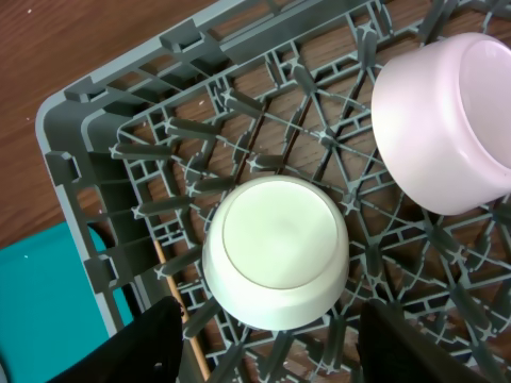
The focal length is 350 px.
<question>Would the white cup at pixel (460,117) get closer to the centre if the camera's view shifted left?</question>
<answer>no</answer>
<question>Is the white cup's pixel x-coordinate less than half the image width?</question>
<answer>no</answer>
